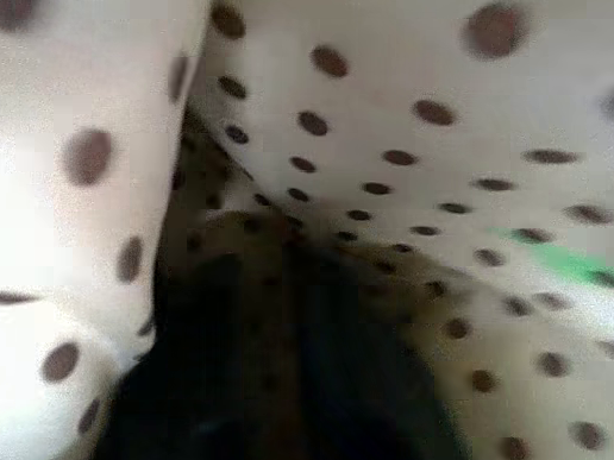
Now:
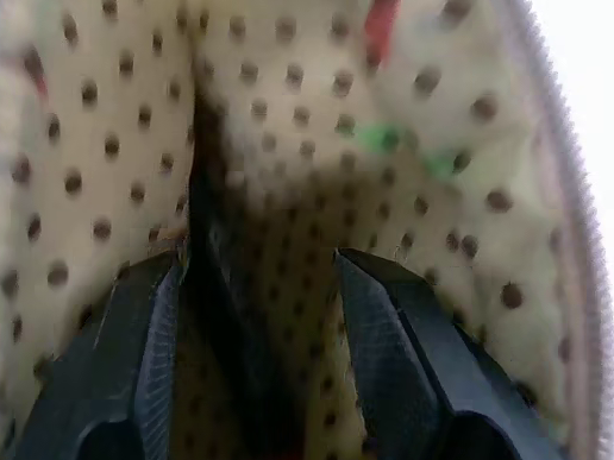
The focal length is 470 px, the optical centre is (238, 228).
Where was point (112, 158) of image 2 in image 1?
moved
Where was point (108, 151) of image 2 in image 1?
moved
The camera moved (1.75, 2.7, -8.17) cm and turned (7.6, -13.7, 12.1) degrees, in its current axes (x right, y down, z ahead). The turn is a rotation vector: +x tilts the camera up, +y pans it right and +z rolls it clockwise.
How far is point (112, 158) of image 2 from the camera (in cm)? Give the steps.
In image 1: it moved, so can't triangulate
Estimated depth ≈ 8.2 cm
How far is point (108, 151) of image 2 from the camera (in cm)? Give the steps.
In image 1: it moved, so can't triangulate
Estimated depth ≈ 8.1 cm
